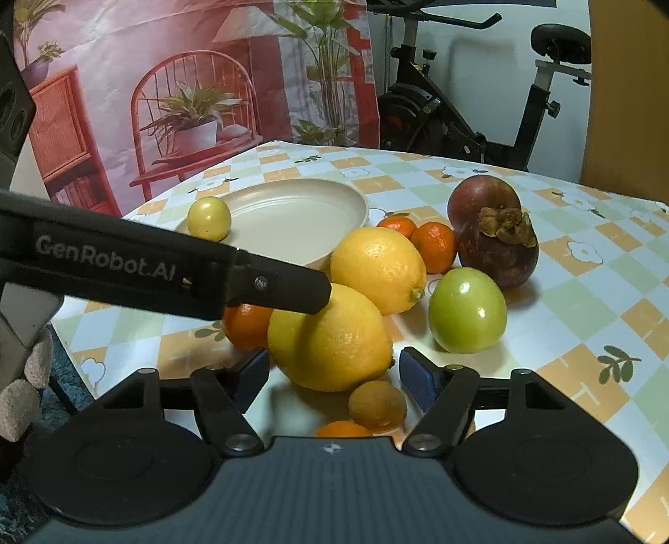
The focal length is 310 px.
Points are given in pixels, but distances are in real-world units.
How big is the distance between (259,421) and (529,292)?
20.7 centimetres

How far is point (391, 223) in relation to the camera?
0.823 ft

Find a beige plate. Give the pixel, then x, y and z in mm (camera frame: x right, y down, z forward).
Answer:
(335, 205), at (4, -75, 329)

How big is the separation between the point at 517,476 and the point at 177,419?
163 mm

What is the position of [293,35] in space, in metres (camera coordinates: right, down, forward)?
(-0.129, -0.823, 0.834)

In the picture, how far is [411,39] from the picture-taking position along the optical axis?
94.9 cm

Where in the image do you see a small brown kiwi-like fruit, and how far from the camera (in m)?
(377, 405), 0.129 m

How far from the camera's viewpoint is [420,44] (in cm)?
118.9

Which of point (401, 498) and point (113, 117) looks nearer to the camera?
point (401, 498)

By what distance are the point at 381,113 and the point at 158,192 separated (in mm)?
969

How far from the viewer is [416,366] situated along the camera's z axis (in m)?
0.114

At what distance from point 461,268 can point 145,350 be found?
0.738ft

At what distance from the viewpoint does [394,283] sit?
17.7 cm

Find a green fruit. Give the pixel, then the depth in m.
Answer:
(467, 310), 0.152 m

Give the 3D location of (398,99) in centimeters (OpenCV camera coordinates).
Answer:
(27.8, -72.7, 112.4)

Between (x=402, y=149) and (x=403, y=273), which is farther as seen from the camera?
(x=402, y=149)

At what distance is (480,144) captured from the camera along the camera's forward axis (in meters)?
0.804

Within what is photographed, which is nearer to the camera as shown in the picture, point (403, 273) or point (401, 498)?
point (401, 498)

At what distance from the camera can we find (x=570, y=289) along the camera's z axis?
0.198m

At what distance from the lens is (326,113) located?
3.460 ft
